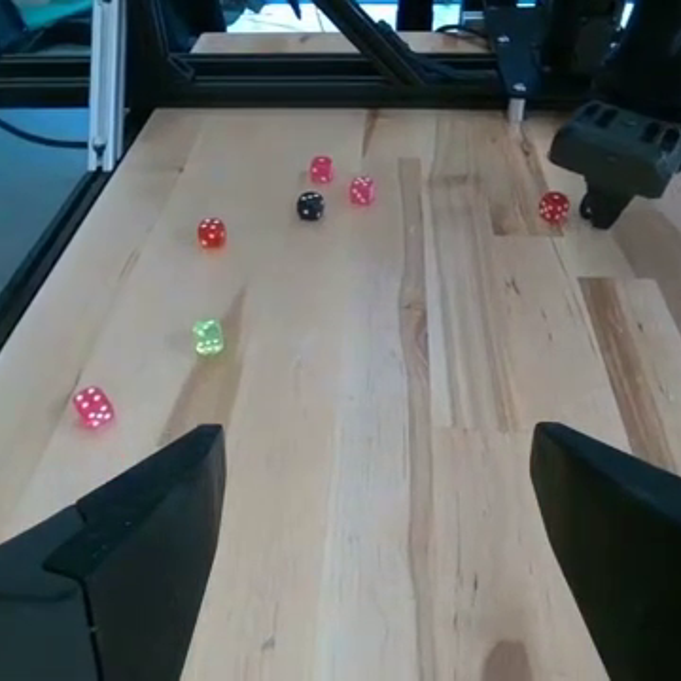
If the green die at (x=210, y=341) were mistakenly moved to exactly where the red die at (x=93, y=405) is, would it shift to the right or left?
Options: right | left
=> left
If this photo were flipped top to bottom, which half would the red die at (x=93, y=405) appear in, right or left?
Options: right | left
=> left
